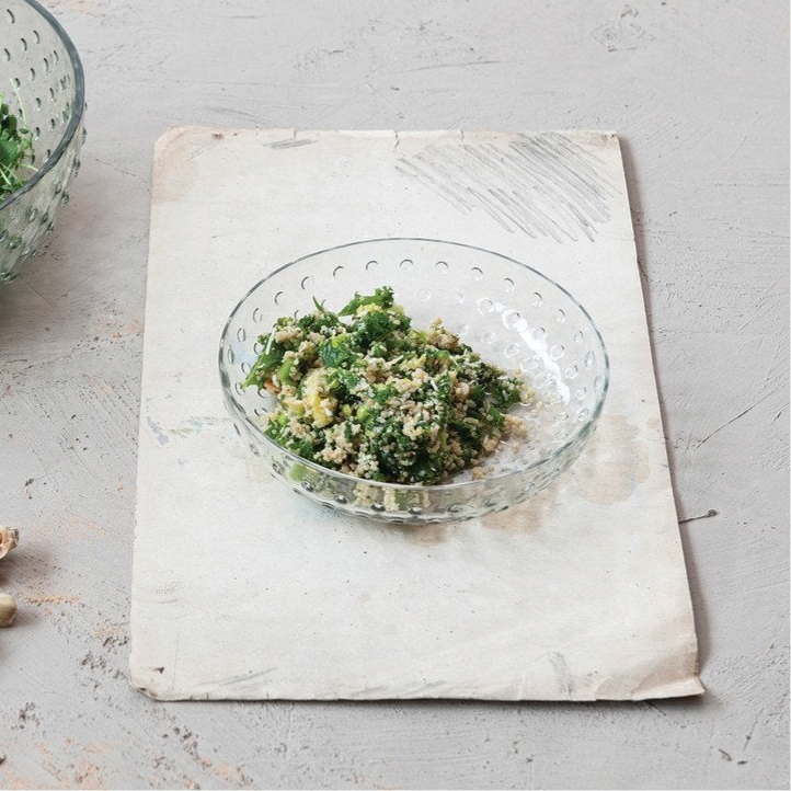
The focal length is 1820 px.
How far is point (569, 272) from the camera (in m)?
0.996
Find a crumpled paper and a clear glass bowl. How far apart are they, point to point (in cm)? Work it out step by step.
Crumpled paper: at (385, 580), depth: about 86.9 cm
Clear glass bowl: at (469, 311), depth: about 95.4 cm
Difference across the image: about 13.9 cm
Depth difference = 95.4 - 86.9 = 8.5 cm
Total distance = sqrt(difference across the image^2 + depth difference^2) = sqrt(13.9^2 + 8.5^2) = 16.3 cm
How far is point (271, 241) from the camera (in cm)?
100.2
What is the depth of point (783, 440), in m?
0.938
